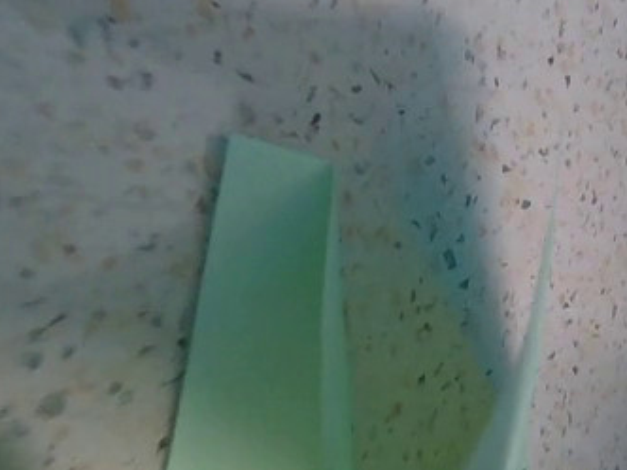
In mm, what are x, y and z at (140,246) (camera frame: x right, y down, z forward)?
(-24, 2, 104)

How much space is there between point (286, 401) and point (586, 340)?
10.3 centimetres

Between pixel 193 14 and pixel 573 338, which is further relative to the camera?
pixel 573 338

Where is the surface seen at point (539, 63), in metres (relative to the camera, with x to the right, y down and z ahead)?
(0.050, -0.037, 0.164)

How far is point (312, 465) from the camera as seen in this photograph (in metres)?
0.130

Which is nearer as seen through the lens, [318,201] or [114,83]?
[114,83]

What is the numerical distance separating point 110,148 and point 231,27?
0.087ft

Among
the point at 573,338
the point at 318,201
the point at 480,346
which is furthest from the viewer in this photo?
the point at 573,338

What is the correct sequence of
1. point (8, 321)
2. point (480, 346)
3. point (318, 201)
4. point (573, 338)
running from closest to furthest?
point (8, 321) < point (318, 201) < point (480, 346) < point (573, 338)

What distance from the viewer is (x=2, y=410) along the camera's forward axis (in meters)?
0.093

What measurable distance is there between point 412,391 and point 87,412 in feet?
0.226

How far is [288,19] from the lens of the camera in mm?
118

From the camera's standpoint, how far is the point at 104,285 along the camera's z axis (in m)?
0.101

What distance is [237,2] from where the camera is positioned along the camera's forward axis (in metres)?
0.112

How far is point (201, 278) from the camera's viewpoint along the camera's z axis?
11.1 centimetres

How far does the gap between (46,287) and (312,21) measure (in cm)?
5.9

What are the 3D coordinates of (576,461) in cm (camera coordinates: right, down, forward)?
(7.3, 6.3, 19.6)

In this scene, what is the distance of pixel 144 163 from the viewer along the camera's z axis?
104 millimetres

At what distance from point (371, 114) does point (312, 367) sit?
1.79 inches

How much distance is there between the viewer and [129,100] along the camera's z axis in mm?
102

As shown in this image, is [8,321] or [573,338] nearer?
[8,321]

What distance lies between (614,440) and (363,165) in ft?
0.441

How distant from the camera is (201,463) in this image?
0.114 m
